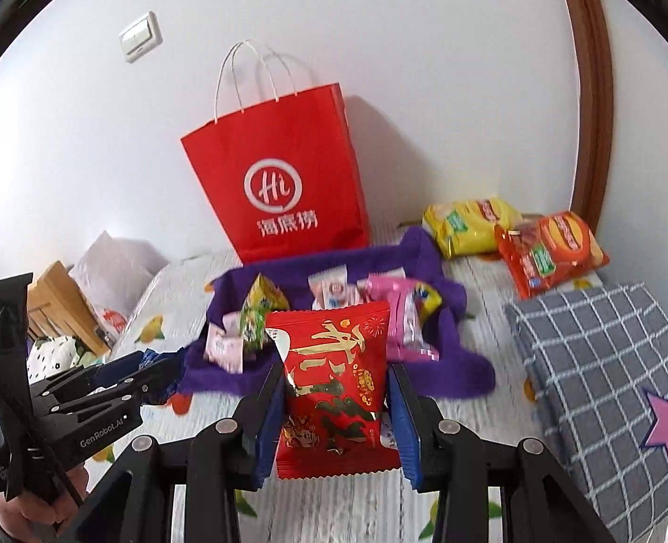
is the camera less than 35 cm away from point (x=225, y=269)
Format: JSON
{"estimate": false}

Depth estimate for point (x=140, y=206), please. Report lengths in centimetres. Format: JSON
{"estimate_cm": 55.2}

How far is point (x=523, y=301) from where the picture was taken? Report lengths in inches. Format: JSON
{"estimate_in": 11.8}

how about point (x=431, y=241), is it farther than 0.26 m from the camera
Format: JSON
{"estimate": true}

